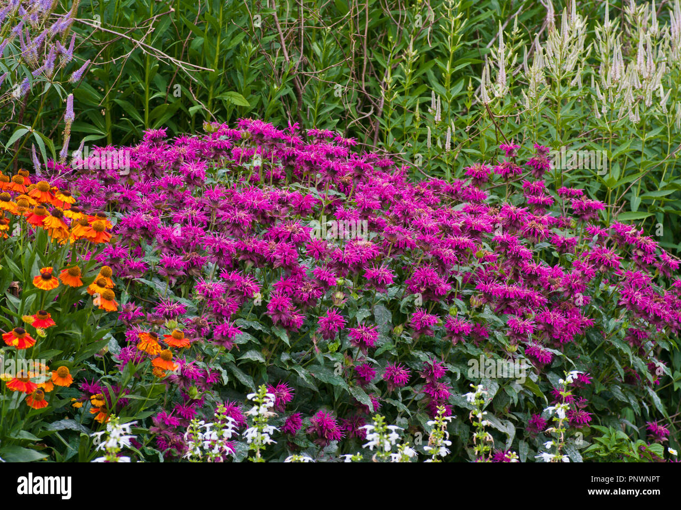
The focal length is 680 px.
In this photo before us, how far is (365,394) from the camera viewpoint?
8.65ft

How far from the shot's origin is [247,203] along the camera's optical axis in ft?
9.20

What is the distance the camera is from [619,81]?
4.28 meters

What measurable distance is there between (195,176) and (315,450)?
136 centimetres

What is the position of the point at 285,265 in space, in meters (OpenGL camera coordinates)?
(-0.21, -0.04, -2.63)

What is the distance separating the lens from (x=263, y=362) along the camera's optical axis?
2.63 m

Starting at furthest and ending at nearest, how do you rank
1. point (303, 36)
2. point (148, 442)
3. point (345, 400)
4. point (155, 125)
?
point (303, 36) > point (155, 125) > point (345, 400) > point (148, 442)

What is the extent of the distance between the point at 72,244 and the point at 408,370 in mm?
1422

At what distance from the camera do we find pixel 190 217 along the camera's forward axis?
9.39 feet

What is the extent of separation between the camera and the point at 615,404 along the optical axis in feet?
11.7

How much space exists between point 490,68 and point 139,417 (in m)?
4.52

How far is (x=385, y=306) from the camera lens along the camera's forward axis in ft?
10.3

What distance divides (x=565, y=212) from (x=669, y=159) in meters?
0.84

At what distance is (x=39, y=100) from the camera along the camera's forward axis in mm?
4299

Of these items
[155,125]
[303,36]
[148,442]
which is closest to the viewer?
[148,442]

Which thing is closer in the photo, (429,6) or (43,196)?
(43,196)

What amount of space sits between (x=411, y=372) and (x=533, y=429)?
59 centimetres

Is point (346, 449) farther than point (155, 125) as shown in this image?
No

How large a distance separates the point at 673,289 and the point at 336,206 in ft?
6.71

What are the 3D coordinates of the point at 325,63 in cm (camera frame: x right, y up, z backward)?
(-11, 138, -492)

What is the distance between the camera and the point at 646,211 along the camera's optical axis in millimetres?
4451

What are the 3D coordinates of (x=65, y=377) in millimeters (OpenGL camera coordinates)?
(-873, -390, -2164)

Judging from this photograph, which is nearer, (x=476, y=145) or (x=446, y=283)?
(x=446, y=283)
